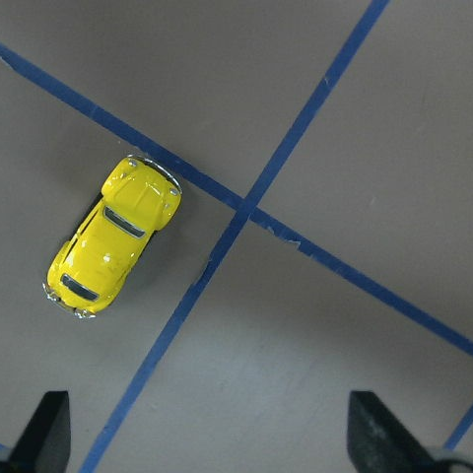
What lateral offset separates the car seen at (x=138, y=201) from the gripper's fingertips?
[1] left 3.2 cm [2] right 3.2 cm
1

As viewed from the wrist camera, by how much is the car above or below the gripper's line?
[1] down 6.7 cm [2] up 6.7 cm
2

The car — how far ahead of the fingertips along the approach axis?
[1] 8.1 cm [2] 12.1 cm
2

